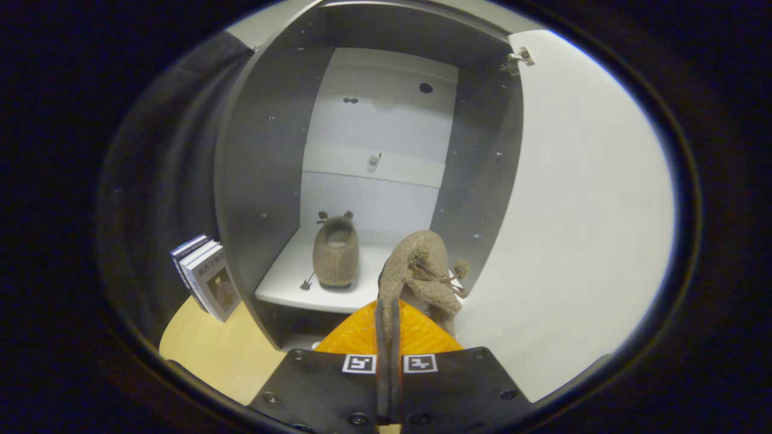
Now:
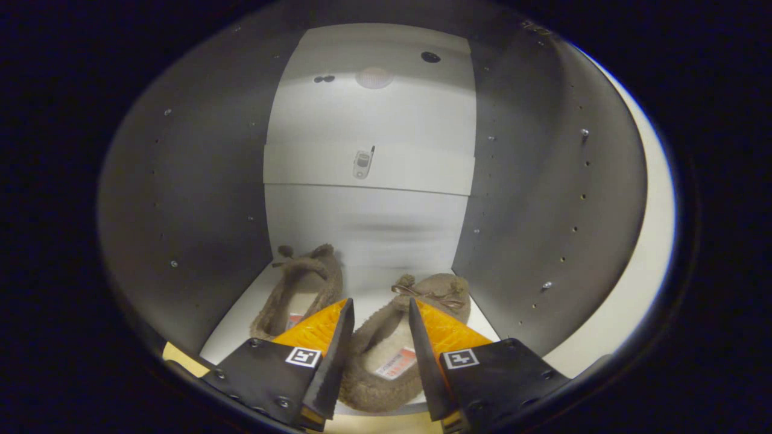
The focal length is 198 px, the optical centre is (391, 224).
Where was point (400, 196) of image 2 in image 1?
[395, 185]
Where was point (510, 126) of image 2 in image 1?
[467, 146]
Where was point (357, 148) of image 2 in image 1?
[369, 153]
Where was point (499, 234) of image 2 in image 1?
[454, 210]
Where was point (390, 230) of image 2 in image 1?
[387, 207]
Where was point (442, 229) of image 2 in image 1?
[420, 209]
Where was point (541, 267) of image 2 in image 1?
[473, 225]
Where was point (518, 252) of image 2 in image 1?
[463, 219]
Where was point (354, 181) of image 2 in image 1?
[367, 174]
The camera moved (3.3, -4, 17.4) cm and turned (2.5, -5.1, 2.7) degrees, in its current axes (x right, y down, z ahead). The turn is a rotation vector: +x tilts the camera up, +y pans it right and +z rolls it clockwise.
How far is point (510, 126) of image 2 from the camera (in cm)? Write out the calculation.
Match in image 1: (467, 146)
Lens distortion: too large to triangulate
Estimated depth: about 18.7 cm
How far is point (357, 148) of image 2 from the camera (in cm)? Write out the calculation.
Match in image 1: (369, 153)
Lens distortion: too large to triangulate
Estimated depth: about 27.7 cm
